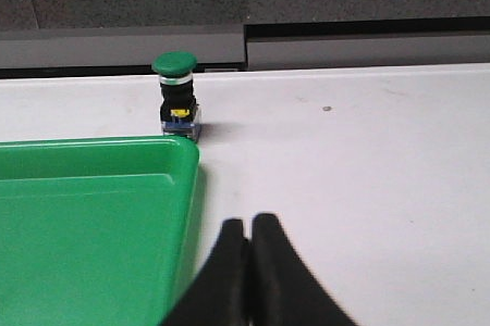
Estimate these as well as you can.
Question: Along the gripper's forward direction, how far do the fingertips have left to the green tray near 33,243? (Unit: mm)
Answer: Around 221 mm to go.

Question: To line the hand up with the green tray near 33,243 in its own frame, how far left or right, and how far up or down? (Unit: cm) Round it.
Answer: The gripper should go 15 cm to the left and 15 cm down.

